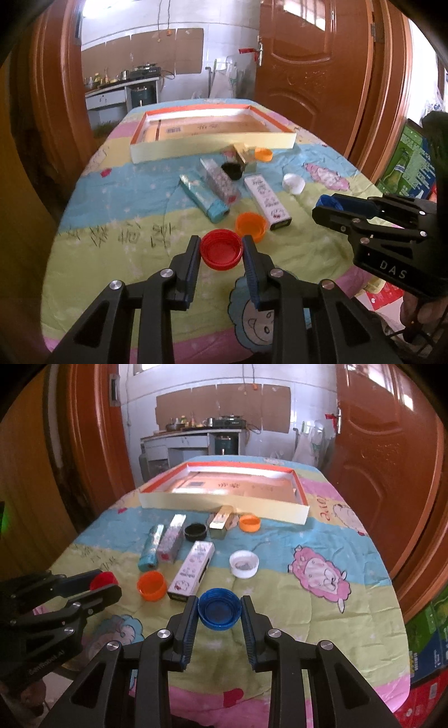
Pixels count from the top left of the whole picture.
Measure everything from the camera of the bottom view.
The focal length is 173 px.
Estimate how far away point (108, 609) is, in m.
0.149
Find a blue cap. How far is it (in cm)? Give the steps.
Pixel: (220, 612)
Opposite edges: (219, 587), (219, 631)
Span in pixels = 631 − 587 = 44 px
Physical span ≈ 3.0 cm
Distance from the camera = focal length × physical span ÷ span in pixels = 173 × 3.0 ÷ 44 = 11.8 cm
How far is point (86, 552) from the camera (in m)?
0.214
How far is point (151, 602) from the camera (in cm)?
15.8
